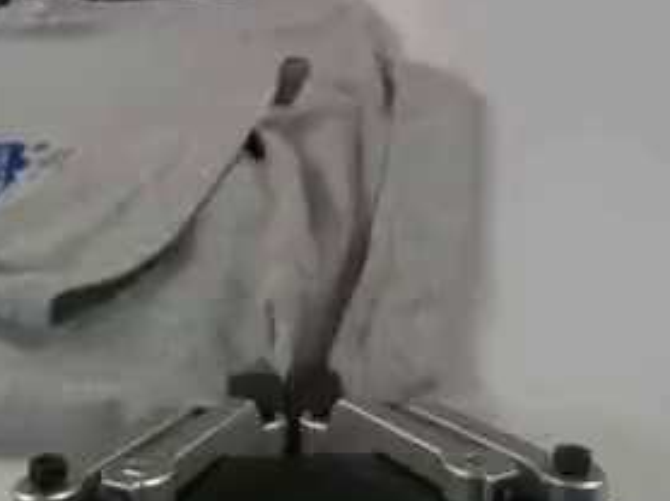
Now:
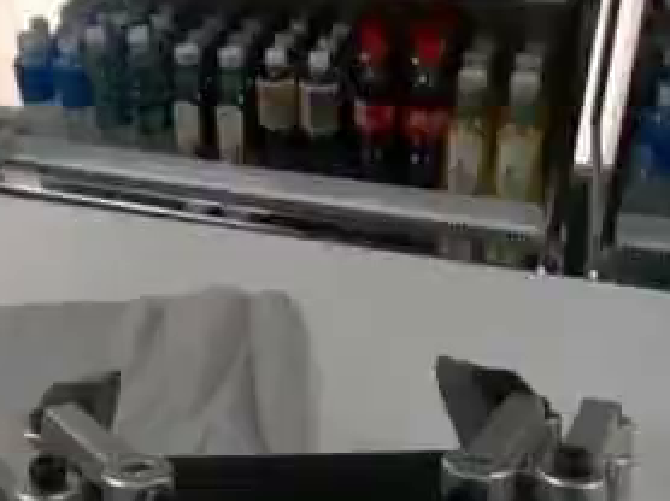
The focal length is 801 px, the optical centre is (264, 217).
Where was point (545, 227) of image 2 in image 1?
hidden
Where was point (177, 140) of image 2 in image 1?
hidden
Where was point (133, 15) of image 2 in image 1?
out of view
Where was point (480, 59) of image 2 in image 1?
out of view
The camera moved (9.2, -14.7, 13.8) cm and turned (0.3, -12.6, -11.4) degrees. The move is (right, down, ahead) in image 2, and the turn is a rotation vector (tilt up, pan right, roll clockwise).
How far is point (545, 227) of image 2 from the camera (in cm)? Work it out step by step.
Match in image 1: hidden, so can't triangulate
Depth: about 108.5 cm
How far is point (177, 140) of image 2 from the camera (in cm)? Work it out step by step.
Match in image 1: hidden, so can't triangulate
Depth: about 130.8 cm
